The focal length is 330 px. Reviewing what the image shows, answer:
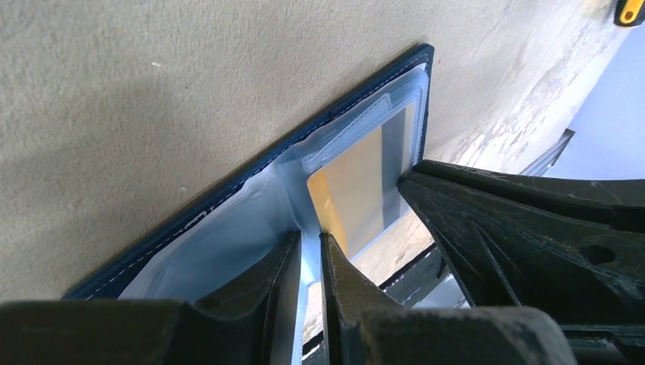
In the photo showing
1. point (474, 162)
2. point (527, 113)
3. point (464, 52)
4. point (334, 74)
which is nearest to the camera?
point (334, 74)

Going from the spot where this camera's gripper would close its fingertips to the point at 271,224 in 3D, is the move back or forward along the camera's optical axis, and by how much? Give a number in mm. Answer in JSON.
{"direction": "back", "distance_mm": 21}

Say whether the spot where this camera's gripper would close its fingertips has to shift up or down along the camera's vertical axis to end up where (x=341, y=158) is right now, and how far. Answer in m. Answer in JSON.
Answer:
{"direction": "up", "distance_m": 0.035}

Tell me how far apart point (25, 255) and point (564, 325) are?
17.1 cm

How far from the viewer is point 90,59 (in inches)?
2.58

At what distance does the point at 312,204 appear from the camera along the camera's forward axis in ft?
0.43

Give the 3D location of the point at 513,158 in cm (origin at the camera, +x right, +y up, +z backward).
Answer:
(22.2, 3.2, -38.9)

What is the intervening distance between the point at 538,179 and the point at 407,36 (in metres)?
0.08

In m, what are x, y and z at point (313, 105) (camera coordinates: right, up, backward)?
(-0.005, 0.028, -0.116)

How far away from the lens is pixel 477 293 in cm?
15.1

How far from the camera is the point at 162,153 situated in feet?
0.29

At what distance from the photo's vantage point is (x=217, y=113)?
0.09 meters

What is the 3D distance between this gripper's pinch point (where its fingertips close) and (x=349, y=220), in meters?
0.02

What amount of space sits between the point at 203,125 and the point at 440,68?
12.1 cm

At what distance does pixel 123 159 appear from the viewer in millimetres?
81

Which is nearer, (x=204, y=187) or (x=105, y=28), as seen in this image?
(x=105, y=28)

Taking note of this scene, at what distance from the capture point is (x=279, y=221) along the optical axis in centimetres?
13.0

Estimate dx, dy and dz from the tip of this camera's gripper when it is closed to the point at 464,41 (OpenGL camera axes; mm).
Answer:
(76, 96, -14)

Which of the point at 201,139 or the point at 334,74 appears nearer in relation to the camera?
the point at 201,139

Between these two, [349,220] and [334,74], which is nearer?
[334,74]

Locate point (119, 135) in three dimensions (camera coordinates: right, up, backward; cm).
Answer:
(-5.0, 1.2, -7.7)

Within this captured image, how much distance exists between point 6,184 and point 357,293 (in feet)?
0.26

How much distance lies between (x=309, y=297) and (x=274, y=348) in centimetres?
13.9

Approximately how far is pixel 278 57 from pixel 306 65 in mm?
12

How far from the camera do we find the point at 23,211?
2.83 inches

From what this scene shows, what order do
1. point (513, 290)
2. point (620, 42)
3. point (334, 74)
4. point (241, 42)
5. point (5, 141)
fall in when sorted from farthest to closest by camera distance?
point (620, 42) → point (513, 290) → point (334, 74) → point (241, 42) → point (5, 141)

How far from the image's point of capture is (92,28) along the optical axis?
6.3cm
